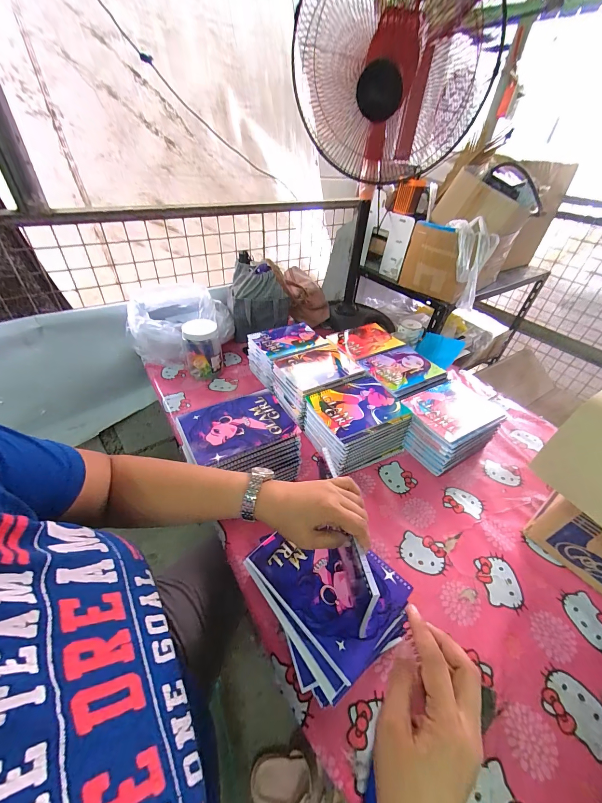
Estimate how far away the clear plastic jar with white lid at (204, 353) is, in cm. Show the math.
Opposite edges: (197, 318), (208, 379)
Real span ≈ 18.3 cm
Apparent span = √((208 - 197)² + (379 - 318)²) = 62 px
Focal length ≈ 300 px
Distance = focal length · real span / apparent span = 300 · 18.3 / 62 = 88.5 cm
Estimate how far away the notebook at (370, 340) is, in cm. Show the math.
Opposite edges: (327, 337), (404, 343)
Real span ≈ 24.1 cm
Apparent span = √((404 - 327)² + (343 - 337)²) = 77 px
Distance = focal length · real span / apparent span = 300 · 24.1 / 77 = 93.9 cm
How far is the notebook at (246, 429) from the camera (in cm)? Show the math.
Opposite edges: (176, 430), (300, 430)
Real span ≈ 24.4 cm
Apparent span = 300 - 176 = 124 px
Distance = focal length · real span / apparent span = 300 · 24.4 / 124 = 59.0 cm
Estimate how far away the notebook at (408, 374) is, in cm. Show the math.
Opposite edges: (359, 361), (446, 377)
Real span ≈ 24.2 cm
Apparent span = √((446 - 359)² + (377 - 361)²) = 88 px
Distance = focal length · real span / apparent span = 300 · 24.2 / 88 = 82.5 cm
